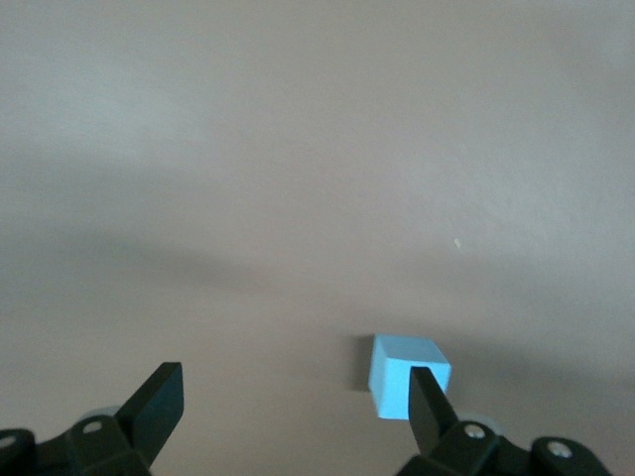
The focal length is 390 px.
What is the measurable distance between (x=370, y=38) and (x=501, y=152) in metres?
0.17

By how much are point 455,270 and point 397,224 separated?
0.08m

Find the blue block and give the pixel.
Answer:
[407, 389]

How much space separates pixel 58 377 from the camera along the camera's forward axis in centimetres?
40.6

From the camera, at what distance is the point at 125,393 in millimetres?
407

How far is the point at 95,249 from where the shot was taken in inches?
15.33

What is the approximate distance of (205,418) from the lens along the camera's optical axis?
412 millimetres

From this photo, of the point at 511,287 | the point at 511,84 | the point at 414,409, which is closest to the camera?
the point at 414,409

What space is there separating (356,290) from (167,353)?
210mm

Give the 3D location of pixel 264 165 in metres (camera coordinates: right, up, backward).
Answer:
(-0.055, 0.076, -0.379)

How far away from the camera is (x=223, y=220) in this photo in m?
0.39

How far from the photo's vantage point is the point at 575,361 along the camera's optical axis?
0.40 m

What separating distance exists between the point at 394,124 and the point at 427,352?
0.733 ft

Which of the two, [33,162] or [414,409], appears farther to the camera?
[33,162]

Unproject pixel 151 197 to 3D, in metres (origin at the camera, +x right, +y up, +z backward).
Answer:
(-0.169, 0.044, -0.383)

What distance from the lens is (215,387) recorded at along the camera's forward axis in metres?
0.41

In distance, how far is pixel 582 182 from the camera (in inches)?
15.00

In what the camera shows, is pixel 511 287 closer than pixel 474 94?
No
